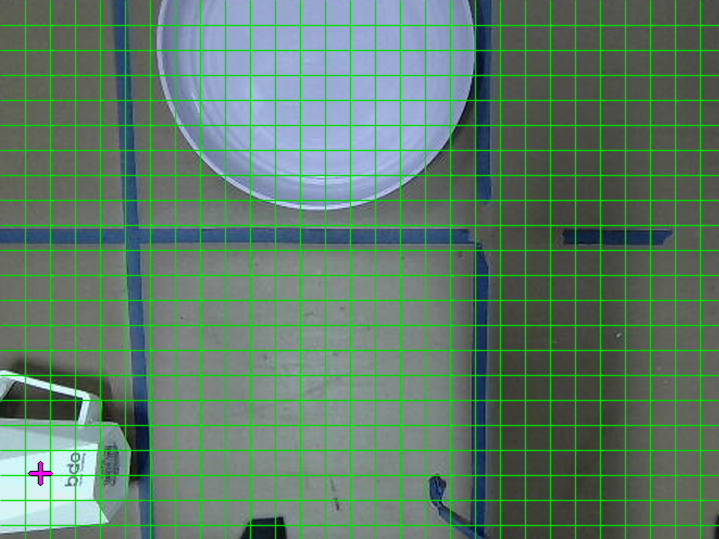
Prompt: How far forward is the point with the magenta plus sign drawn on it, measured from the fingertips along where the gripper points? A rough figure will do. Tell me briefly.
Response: 11 inches along the approach axis.

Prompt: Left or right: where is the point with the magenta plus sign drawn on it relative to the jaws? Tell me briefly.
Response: Should be left.

